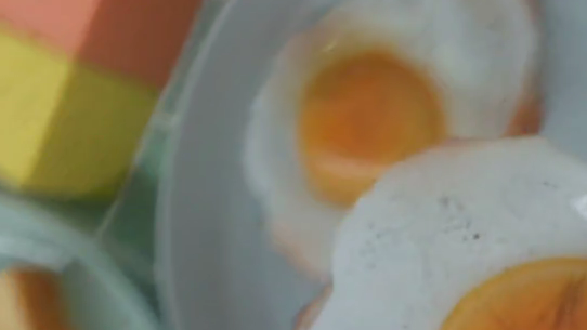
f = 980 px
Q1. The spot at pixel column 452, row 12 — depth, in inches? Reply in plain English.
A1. The distance from the camera to the spot at pixel column 452, row 12 is 9.3 in.

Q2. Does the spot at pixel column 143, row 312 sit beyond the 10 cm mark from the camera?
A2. Yes

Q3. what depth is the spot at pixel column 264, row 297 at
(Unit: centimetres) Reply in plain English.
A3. Looking through the camera, the spot at pixel column 264, row 297 is about 24.7 cm away.

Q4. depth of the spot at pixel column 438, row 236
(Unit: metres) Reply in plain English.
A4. The spot at pixel column 438, row 236 has a depth from the camera of 0.128 m.

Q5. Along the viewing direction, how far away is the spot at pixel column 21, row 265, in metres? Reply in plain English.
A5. The spot at pixel column 21, row 265 sits 0.286 m from the camera.

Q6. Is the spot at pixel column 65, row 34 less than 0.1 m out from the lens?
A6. No

